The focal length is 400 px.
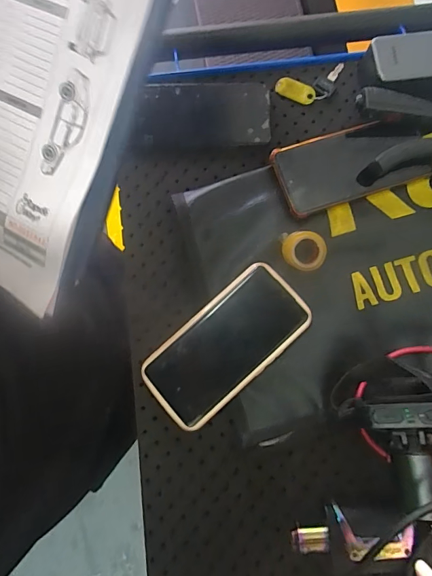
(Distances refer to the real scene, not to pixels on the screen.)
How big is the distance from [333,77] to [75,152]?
1.170ft

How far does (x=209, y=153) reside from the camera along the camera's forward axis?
442 mm

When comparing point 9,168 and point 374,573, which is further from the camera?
point 374,573

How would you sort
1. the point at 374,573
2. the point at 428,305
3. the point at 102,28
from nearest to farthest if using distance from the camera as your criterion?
the point at 102,28 → the point at 374,573 → the point at 428,305

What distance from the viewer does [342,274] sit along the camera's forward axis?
42.1 cm

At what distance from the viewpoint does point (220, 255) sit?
1.390 ft

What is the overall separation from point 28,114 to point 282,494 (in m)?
0.395

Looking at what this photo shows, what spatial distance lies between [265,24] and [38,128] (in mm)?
402

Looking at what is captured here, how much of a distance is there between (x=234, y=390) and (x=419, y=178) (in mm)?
304

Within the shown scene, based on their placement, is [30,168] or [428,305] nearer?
[30,168]

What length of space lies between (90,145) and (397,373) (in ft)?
1.051

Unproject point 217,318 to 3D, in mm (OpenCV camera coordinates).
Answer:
(1, 30, 411)

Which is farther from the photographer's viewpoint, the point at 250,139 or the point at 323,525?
the point at 250,139

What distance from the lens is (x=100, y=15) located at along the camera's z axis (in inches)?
8.03

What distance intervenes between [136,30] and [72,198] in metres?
0.100

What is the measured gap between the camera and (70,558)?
4.466 feet

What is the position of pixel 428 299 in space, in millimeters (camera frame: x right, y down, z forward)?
(224, 10, 424)

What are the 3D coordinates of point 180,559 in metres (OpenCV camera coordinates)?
(-0.033, 0.253, 0.407)

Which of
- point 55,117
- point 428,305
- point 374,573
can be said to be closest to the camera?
point 55,117

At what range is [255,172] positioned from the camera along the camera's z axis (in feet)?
1.411

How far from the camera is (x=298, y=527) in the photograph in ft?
1.291

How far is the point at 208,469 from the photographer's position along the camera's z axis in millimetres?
412

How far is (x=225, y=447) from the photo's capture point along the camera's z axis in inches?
16.36
